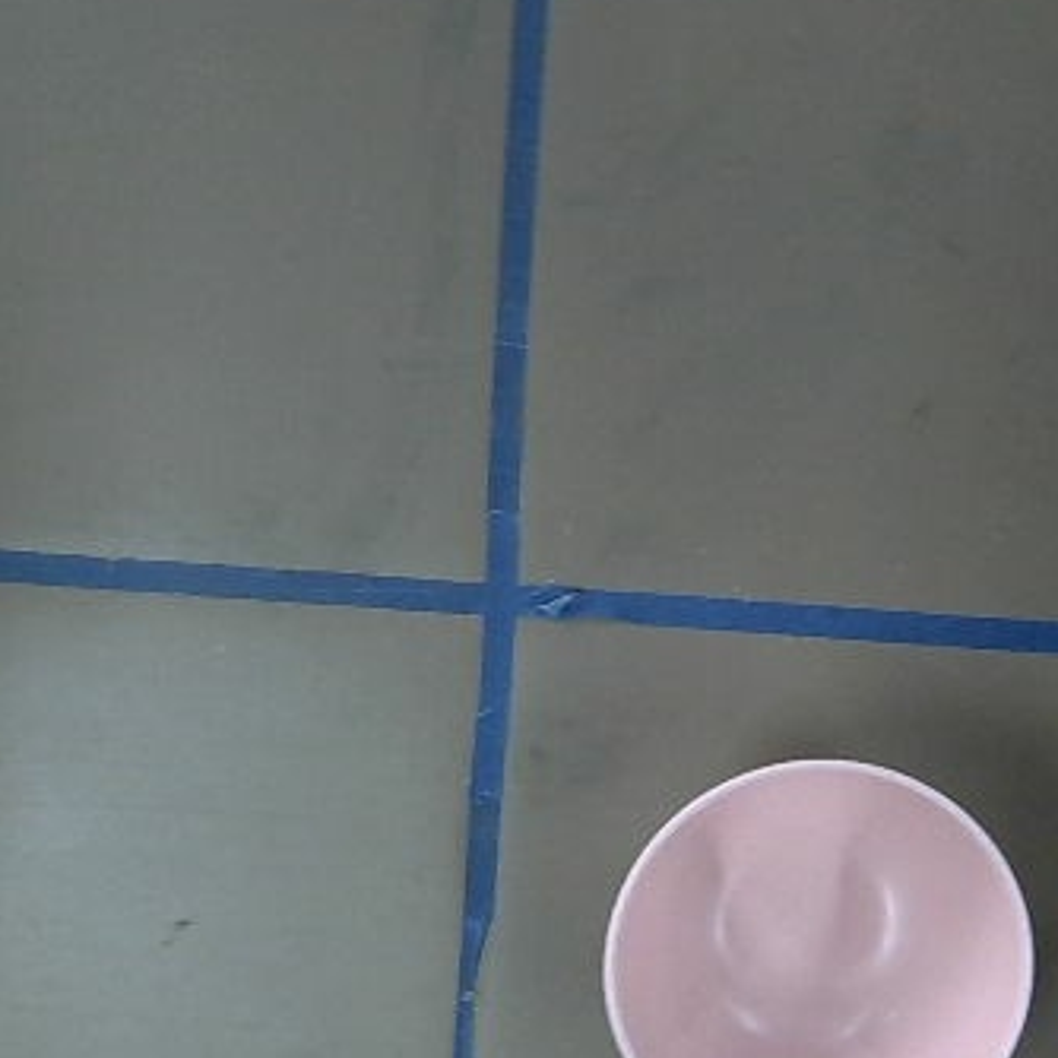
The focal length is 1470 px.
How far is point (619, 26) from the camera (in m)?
0.424
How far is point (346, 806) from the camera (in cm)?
45.7
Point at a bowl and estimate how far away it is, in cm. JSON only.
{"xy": [815, 974], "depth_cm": 46.4}
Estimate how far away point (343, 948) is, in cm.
46.4
